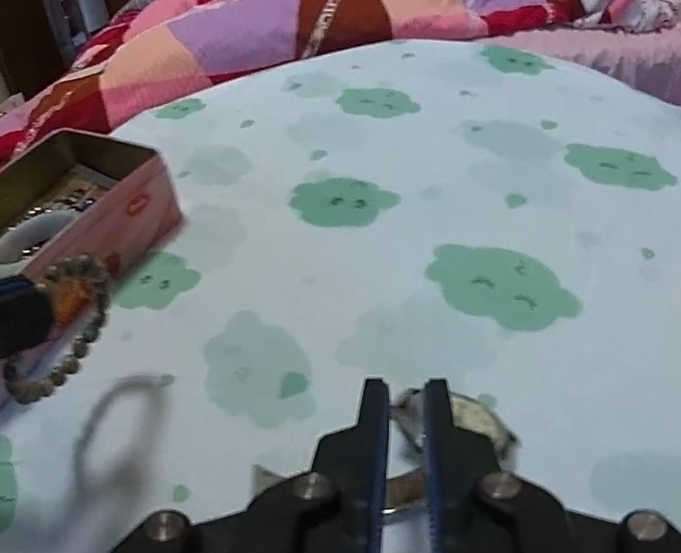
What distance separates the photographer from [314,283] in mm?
227

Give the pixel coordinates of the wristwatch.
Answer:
(477,422)

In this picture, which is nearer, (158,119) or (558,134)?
(558,134)

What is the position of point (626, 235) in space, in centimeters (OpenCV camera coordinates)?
(14.0, -2.0, 20.4)

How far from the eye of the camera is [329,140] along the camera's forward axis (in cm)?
31.9

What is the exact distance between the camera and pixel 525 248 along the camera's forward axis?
214 millimetres

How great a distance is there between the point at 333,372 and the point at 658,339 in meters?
0.14

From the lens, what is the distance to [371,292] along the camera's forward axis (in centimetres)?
21.5

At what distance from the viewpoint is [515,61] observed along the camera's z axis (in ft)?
1.16

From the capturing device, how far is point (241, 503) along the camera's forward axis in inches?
6.05

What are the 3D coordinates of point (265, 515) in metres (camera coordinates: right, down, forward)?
(-0.014, 0.040, 0.073)

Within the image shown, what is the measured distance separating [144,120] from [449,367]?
1.207 feet

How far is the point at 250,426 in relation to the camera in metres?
0.18

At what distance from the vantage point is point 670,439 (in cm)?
13.1

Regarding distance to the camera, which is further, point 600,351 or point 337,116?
point 337,116

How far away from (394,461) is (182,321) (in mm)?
126

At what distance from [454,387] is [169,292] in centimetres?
15.5

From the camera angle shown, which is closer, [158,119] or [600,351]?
[600,351]
